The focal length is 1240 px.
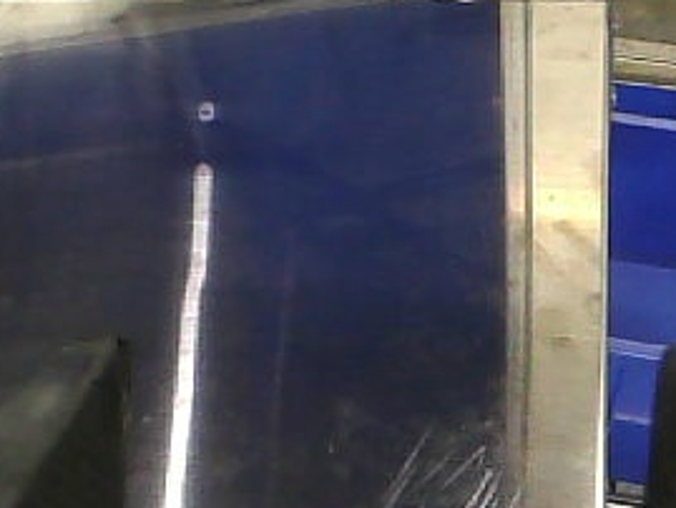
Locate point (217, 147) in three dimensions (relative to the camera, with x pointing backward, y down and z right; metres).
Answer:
(-0.604, -0.052, -0.059)

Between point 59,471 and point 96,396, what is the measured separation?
12 mm

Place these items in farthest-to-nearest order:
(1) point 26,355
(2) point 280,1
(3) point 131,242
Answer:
(2) point 280,1 > (3) point 131,242 > (1) point 26,355

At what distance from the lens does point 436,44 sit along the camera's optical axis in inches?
26.05

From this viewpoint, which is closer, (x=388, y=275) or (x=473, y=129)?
(x=388, y=275)

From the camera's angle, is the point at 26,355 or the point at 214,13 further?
the point at 214,13

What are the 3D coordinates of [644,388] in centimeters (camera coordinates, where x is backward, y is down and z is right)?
(-102.4, 10.9, 25.0)

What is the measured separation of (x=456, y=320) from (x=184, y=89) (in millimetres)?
231

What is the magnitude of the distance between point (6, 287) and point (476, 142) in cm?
22.2

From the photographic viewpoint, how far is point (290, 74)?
65.4cm

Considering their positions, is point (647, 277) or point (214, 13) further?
point (647, 277)

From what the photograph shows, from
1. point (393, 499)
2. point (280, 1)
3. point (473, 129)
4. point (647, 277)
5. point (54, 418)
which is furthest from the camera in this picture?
point (647, 277)

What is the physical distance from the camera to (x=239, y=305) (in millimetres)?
511

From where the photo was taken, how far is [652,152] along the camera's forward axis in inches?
51.45

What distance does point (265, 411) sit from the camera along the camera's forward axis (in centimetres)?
46.4

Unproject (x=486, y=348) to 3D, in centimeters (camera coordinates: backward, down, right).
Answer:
(-47.8, 3.6, 5.6)

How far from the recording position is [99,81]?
26.10 inches

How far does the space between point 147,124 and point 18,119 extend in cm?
6.9

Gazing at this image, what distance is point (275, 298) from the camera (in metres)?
0.513

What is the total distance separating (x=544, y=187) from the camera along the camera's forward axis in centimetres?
55.4

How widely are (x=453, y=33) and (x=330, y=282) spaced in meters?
0.211

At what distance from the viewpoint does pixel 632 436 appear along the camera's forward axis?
3.498 ft

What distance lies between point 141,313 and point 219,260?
1.65 inches
